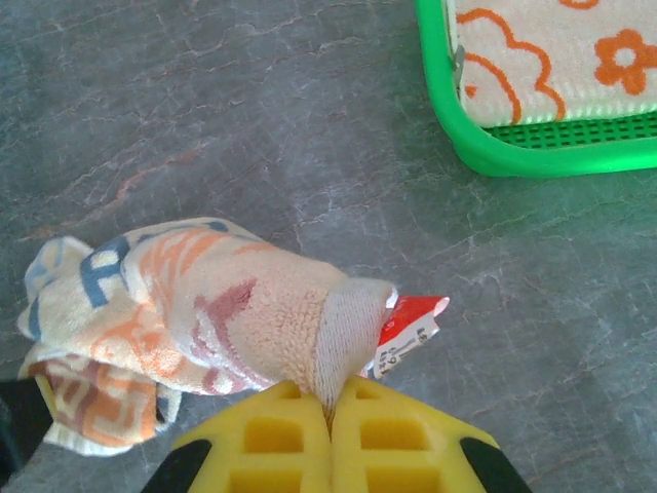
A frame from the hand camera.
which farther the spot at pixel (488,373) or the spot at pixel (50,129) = spot at pixel (50,129)
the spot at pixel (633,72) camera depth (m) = 0.297
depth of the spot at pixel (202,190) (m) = 0.340
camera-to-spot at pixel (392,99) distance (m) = 0.346
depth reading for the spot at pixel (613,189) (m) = 0.315
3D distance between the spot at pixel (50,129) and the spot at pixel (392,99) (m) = 0.311
